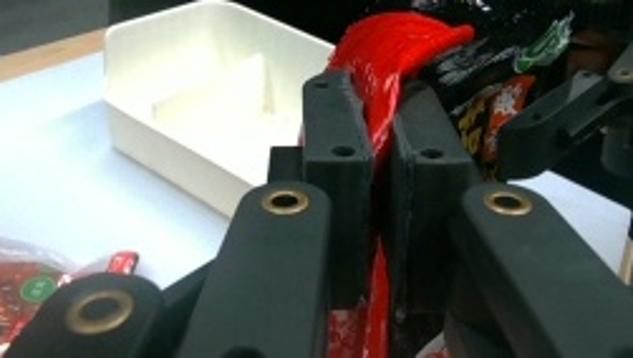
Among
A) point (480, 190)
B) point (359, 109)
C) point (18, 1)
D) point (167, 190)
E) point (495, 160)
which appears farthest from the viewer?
point (18, 1)

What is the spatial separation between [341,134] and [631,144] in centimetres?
22.1

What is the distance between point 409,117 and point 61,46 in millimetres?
570

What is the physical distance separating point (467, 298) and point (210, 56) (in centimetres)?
44.0

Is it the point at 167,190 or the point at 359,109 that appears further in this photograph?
the point at 167,190

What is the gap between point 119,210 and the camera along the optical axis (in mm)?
379

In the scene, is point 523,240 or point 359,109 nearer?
point 523,240

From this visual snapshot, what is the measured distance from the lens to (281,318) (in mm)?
57

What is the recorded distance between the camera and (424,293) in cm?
8.6

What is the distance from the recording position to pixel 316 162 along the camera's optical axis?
81 millimetres

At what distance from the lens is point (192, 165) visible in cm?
37.1

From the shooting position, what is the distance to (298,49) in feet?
1.471

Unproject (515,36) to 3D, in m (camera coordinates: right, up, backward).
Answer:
(0.047, 0.034, -0.126)

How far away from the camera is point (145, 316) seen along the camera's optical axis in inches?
2.30

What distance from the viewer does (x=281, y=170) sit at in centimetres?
9.4

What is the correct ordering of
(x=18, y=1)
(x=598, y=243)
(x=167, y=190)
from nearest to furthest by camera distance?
(x=167, y=190) < (x=598, y=243) < (x=18, y=1)

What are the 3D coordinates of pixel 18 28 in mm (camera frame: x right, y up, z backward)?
(-1056, 534, -1914)

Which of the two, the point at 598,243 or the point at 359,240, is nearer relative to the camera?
the point at 359,240

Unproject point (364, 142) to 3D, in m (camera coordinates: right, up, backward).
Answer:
(0.008, 0.006, -0.086)

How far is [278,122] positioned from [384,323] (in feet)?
1.306

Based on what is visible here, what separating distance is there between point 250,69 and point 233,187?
13.7cm

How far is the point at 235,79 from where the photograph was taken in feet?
1.461

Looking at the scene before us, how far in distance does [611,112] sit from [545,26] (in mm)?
62
